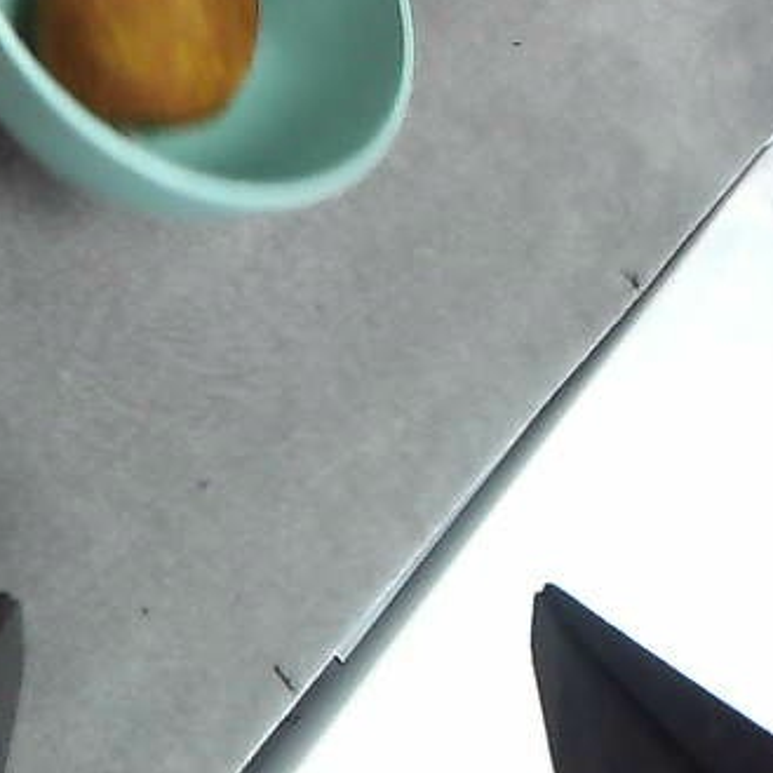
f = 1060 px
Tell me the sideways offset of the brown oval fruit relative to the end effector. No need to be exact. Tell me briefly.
4 centimetres left or so.
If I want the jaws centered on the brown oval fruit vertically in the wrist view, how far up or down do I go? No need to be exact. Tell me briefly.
I'd say 6 centimetres up.
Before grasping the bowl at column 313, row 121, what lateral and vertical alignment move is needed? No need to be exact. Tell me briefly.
1 centimetre right and 3 centimetres up should do it.
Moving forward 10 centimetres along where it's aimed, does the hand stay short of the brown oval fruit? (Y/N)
Y.
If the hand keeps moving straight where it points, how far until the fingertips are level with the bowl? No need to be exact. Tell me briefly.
21 centimetres.
